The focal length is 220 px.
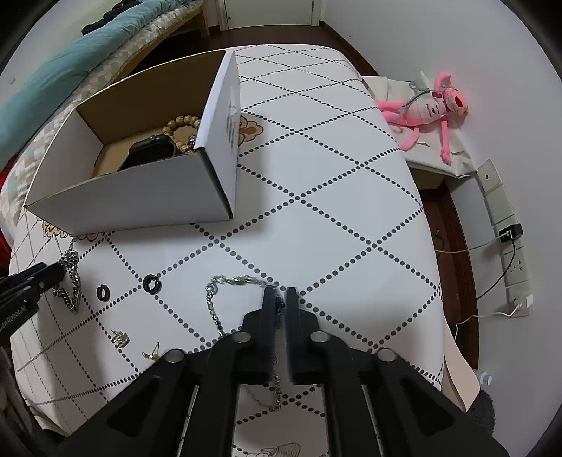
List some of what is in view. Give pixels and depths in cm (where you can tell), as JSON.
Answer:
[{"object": "chunky silver chain bracelet", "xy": [74, 283]}, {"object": "black watch", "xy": [150, 151], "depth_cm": 13.7}, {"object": "white cardboard box", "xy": [140, 197], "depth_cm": 10.5}, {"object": "pink plush toy", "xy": [432, 109], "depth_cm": 44.7}, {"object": "wooden bead bracelet", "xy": [182, 123]}, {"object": "power strip", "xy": [509, 246]}]

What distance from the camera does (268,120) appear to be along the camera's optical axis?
7.10 inches

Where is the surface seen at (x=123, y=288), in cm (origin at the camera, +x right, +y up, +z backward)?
(-11.9, -3.8, -13.0)

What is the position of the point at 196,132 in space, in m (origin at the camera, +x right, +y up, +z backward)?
(-0.077, 0.099, -0.173)

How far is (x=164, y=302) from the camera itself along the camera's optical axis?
128 millimetres

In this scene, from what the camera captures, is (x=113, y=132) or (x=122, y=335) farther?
(x=113, y=132)

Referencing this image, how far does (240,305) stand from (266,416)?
0.256 feet

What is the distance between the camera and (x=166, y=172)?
8.8 cm

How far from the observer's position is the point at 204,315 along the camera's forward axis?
0.126 m

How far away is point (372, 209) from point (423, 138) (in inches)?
24.13

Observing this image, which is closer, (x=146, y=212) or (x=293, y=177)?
(x=146, y=212)

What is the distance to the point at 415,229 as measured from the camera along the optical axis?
142 millimetres

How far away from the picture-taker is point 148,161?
0.145 m

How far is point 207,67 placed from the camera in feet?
0.428

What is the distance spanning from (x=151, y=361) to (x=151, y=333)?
0.84 inches

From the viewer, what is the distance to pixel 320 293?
0.131 meters

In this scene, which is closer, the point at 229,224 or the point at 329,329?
the point at 329,329

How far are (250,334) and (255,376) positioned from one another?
19mm
